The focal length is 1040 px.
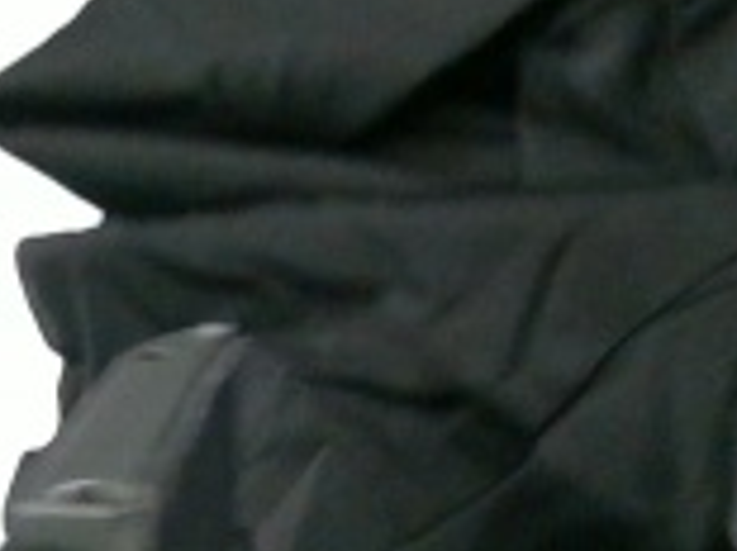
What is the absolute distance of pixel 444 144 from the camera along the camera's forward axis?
16.7 centimetres

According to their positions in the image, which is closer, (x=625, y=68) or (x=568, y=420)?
(x=568, y=420)

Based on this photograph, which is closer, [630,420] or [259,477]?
[630,420]

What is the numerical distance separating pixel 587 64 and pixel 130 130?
7.8cm

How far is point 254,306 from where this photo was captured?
0.553ft

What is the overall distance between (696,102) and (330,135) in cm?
5.8

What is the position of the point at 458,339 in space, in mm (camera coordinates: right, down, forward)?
(13, 9, 143)

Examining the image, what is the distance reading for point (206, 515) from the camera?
0.274 feet

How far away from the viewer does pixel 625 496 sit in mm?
114

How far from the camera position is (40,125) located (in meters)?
0.185

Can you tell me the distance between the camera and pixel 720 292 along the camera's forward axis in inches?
5.01

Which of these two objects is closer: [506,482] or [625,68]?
[506,482]

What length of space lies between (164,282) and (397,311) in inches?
1.74

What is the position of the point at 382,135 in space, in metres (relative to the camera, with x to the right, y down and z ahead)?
(0.002, -0.023, 0.170)

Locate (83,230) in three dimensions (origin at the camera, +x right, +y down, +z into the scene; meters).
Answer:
(-0.051, -0.008, 0.186)

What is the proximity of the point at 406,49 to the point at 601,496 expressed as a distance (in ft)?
0.268

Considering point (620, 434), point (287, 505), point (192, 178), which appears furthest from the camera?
point (192, 178)

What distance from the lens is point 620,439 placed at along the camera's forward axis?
119mm

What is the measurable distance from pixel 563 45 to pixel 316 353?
6.0 cm

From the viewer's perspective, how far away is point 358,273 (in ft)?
0.527

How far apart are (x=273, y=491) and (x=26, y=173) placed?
0.110 metres

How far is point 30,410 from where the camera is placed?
0.617 ft

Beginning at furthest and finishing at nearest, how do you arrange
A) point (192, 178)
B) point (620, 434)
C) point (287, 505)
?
point (192, 178), point (287, 505), point (620, 434)
